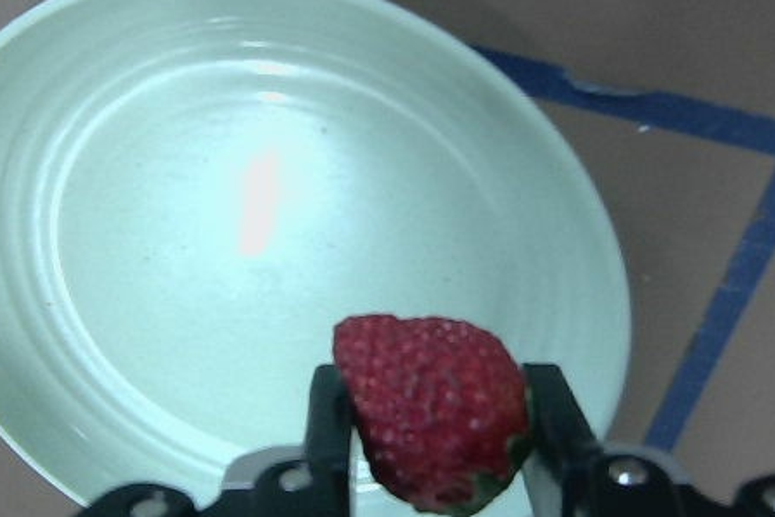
How much jaw opening does the red strawberry at column 435, row 386 require, in cm? A rough figure will do. Write numbers in words. three centimetres
How much is the distance from the red strawberry at column 435, row 386 to the plate at column 192, row 165, in cm? A rough figure will do. Write numbers in words. twelve centimetres
Please tell me whether the red strawberry at column 435, row 386 or the plate at column 192, row 165 is farther from the camera. the plate
